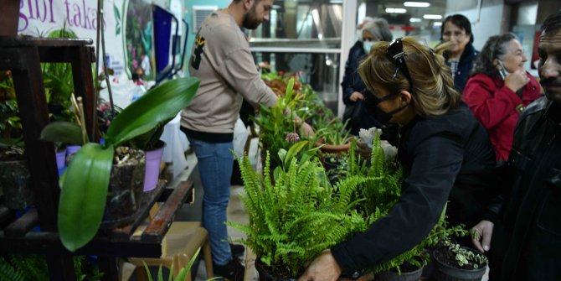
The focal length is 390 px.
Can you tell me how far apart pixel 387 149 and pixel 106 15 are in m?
2.77

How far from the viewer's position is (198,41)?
2053 millimetres

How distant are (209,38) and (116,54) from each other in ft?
5.64

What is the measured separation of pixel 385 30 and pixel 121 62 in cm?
237

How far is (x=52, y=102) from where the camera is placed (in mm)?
1527

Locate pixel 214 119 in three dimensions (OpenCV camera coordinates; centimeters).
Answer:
(-35, -11, 209)

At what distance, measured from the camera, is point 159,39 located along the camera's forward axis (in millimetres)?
4691

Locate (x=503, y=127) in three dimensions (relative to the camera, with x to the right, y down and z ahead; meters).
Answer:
(1.27, -0.07, 2.23)

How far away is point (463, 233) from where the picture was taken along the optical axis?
1.03 m

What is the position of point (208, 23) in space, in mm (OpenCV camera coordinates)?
(-374, -605, 2027)

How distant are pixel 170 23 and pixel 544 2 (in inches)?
178

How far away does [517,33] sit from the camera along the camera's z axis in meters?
5.14

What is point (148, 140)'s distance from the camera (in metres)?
0.96

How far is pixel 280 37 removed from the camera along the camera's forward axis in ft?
19.0

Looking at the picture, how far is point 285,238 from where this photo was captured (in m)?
0.92

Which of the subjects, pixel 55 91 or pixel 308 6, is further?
pixel 308 6

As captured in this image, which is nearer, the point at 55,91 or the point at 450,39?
the point at 55,91

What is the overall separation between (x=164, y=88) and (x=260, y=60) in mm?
5117

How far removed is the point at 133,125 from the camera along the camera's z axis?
0.75m

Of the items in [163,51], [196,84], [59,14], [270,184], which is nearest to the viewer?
[196,84]

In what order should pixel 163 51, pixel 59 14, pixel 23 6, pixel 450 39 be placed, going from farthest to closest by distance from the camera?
1. pixel 163 51
2. pixel 450 39
3. pixel 59 14
4. pixel 23 6

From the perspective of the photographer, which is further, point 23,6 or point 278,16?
point 278,16

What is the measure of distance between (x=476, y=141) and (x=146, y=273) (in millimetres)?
1564
